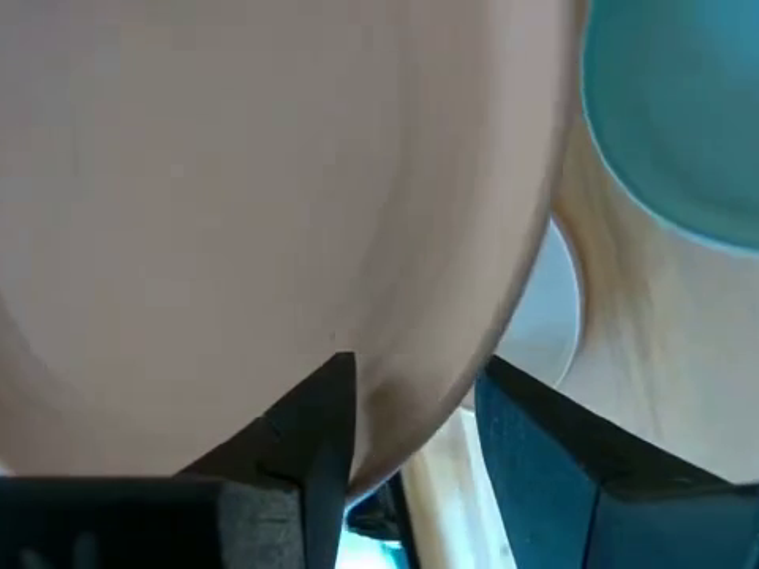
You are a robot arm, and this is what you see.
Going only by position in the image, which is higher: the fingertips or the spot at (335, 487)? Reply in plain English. In the image, the fingertips appear higher than the spot at (335, 487).
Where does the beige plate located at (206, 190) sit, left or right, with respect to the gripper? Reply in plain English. To line up with the beige plate located at (206, 190), the gripper must shift left.
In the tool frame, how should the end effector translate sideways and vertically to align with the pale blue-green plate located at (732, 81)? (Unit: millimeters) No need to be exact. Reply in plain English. To line the gripper up with the pale blue-green plate located at (732, 81) in its own frame, it should move 155 mm right and 66 mm up.
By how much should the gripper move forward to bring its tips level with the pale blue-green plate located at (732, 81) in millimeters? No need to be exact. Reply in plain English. For the fingertips to be even with the pale blue-green plate located at (732, 81), the arm must advance 159 mm.
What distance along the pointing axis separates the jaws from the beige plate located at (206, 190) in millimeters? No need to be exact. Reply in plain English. The forward distance from the fingertips along the approach axis to the beige plate located at (206, 190) is 49 mm.
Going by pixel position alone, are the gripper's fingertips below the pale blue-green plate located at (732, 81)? Yes.
